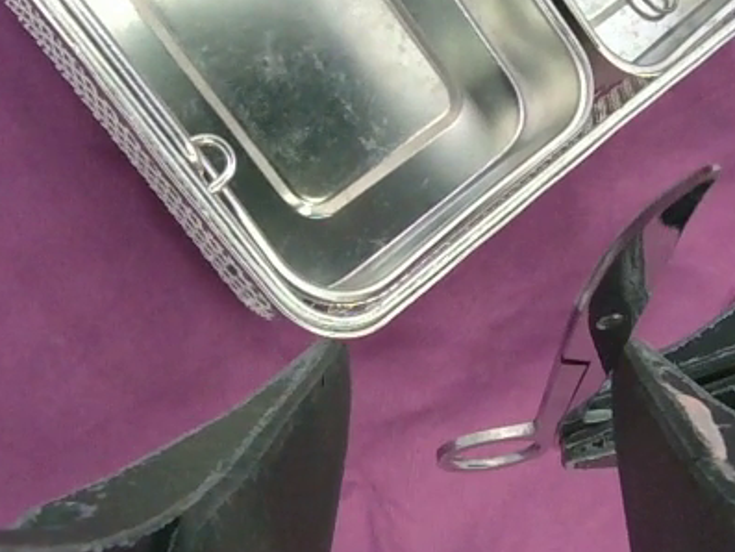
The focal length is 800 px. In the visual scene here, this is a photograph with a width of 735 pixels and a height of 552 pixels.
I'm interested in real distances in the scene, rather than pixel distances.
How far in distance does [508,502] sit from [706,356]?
0.202m

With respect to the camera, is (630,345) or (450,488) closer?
(630,345)

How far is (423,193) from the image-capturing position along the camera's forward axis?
1.107 ft

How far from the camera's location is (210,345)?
1.010 ft

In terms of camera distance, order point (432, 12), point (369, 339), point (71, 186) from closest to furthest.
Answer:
point (71, 186) → point (369, 339) → point (432, 12)

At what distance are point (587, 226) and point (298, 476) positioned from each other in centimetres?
29.0

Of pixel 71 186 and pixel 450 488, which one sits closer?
pixel 71 186

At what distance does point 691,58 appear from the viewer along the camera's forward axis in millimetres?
320

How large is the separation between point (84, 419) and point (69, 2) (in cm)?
13.8

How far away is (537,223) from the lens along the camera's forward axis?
0.361 meters

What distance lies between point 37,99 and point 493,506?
0.235 m

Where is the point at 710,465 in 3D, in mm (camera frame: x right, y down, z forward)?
(37, 21, 83)

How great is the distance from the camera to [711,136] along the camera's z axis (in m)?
0.402

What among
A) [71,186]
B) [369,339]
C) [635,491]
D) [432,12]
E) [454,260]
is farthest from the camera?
[432,12]

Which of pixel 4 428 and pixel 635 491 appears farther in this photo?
pixel 4 428

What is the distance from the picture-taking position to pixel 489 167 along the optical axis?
348 millimetres

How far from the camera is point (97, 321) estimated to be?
11.69 inches

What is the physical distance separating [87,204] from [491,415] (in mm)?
178

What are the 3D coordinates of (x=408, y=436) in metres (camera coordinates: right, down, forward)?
(0.018, 0.065, 0.328)

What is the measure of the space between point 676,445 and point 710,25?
312 mm

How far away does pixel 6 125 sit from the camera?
29.5cm

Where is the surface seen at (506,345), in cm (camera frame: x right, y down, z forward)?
(6.2, 3.0, 34.8)

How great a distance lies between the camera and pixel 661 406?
0.104 metres
